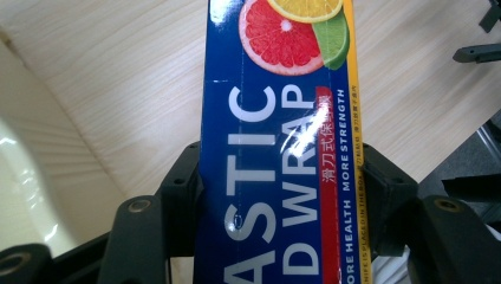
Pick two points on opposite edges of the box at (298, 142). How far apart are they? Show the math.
True size ≈ 5.3 cm
Opposite edges: (201, 142), (360, 142)
Size in pixels = 360 − 201 = 159 px
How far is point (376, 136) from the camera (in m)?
0.339
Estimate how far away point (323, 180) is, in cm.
8.2
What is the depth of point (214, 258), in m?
0.076
